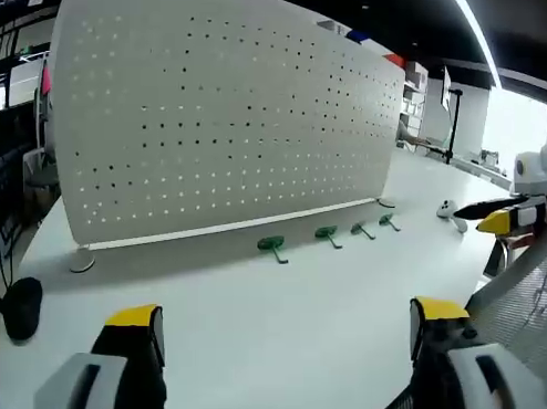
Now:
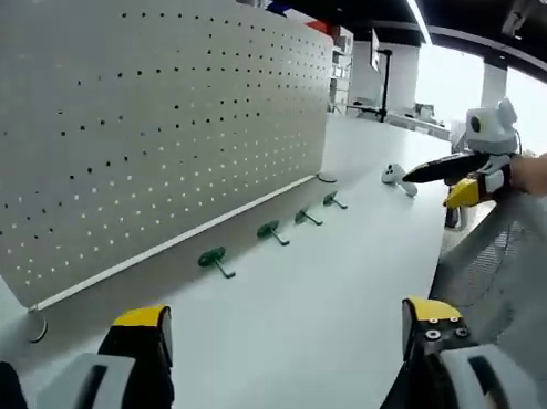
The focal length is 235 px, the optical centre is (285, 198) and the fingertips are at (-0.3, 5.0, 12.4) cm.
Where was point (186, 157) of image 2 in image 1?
[253, 154]
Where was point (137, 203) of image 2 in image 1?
[199, 184]
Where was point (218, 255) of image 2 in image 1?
[276, 243]
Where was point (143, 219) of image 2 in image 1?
[201, 199]
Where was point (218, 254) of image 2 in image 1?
[277, 242]
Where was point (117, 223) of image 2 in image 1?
[176, 197]
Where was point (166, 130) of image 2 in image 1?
[237, 126]
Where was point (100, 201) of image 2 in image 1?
[165, 173]
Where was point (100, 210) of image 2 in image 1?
[163, 181]
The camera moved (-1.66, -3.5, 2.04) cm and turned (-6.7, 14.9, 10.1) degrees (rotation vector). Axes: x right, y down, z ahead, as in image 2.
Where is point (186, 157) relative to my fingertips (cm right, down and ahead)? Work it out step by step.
Same point in image 1: (253, 154)
Lens distortion: too large to triangulate
Depth by eye: about 31.3 cm
Right of the camera: about -14.2 cm
Down from the camera: about -5.9 cm
From the fingertips = (right, down, depth) - fingertips = (-14.2, -5.9, 31.3) - (-0.3, 5.0, 12.4) = (-13.9, -10.9, 18.9) cm
Would the fingertips close on that exact spot? no
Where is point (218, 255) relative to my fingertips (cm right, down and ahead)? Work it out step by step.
Same point in image 1: (276, 243)
Lens distortion: too large to triangulate
Depth by eye: about 31.6 cm
Right of the camera: about -9.6 cm
Down from the camera: about 8.1 cm
From the fingertips = (right, down, depth) - fingertips = (-9.6, 8.1, 31.6) - (-0.3, 5.0, 12.4) = (-9.3, 3.1, 19.2) cm
Would the fingertips close on that exact spot? no
